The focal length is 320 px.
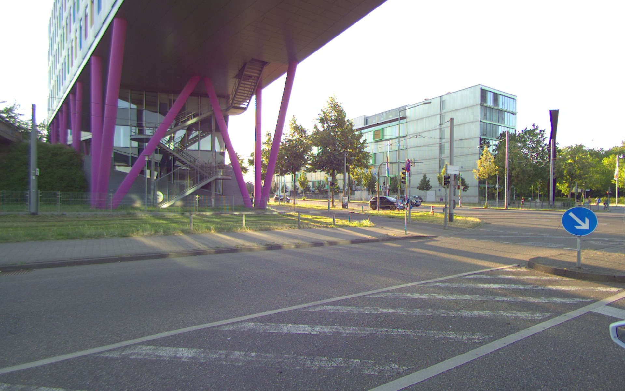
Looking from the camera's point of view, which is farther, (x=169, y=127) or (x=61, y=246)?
(x=169, y=127)

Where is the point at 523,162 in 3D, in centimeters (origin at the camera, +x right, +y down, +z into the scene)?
(3943, -651, 6063)

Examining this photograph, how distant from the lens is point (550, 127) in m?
63.0

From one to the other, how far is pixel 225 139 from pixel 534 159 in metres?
63.4

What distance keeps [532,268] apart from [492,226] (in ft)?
38.7

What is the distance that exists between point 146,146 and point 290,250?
23.5 meters

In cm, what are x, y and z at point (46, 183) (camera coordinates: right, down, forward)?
(-2328, -121, 2779)

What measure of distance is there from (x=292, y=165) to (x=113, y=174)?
76.7 ft

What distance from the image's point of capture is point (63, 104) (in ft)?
129

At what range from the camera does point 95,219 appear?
16944 millimetres

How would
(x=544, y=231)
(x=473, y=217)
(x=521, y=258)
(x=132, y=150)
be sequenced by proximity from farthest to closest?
(x=132, y=150)
(x=473, y=217)
(x=544, y=231)
(x=521, y=258)

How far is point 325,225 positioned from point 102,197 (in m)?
19.2

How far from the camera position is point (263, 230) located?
1313 cm

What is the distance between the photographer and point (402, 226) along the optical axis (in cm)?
1718

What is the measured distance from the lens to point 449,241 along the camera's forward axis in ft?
38.3

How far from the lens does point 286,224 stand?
14.6 meters

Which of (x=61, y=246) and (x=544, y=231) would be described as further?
(x=544, y=231)

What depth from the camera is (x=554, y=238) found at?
40.7 ft

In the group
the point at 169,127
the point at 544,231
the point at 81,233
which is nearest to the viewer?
the point at 81,233

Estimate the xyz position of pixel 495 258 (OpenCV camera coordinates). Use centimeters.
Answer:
(466, 150, 827)

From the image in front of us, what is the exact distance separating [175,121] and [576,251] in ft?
115

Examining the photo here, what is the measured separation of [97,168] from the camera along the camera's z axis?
23.6 m

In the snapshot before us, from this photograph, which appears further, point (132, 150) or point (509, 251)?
point (132, 150)
